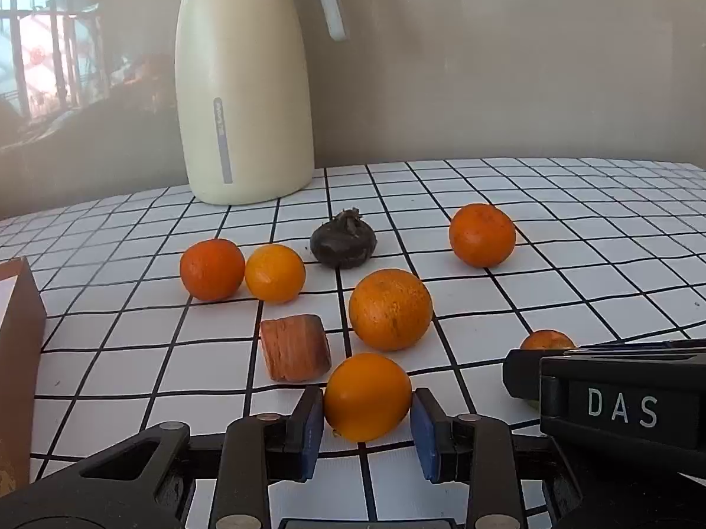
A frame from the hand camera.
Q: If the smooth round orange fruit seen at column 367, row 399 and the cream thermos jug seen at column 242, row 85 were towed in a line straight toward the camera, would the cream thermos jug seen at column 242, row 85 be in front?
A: no
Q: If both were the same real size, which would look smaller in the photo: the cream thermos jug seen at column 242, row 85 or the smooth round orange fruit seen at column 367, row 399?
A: the cream thermos jug
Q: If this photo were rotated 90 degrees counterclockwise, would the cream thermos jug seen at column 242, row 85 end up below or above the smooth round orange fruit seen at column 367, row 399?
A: below
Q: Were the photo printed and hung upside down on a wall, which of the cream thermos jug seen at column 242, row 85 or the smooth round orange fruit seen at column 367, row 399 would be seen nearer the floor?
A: the cream thermos jug
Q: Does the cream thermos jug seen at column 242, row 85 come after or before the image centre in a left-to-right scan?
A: before
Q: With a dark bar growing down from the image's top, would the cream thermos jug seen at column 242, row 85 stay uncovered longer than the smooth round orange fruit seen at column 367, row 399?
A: no
